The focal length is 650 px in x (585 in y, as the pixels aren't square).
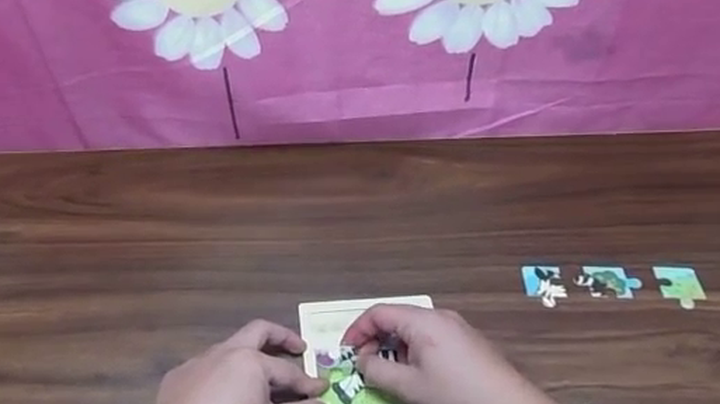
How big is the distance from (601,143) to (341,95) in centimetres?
27.1

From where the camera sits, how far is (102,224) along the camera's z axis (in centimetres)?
59.8

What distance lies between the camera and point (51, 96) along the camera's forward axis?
1.919 feet

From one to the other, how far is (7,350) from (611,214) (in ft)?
1.778

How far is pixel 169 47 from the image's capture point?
0.527 meters

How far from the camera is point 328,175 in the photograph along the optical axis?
66.1 cm

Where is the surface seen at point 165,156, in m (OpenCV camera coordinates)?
(-0.207, -0.052, 0.667)

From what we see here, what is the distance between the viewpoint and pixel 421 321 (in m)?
0.466

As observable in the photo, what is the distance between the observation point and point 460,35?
59.1 cm

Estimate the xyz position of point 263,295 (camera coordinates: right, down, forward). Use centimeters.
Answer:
(-8.4, 9.0, 56.2)

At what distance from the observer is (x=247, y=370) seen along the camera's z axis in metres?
0.431

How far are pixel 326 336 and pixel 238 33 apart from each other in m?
0.293

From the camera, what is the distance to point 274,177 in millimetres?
655

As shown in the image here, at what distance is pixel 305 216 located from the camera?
623mm

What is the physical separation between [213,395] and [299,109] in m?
0.311

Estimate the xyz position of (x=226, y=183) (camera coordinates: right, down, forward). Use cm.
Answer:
(-13.5, -2.0, 64.5)

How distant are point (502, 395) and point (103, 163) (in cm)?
45.2

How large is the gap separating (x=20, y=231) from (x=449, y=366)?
41.5 cm
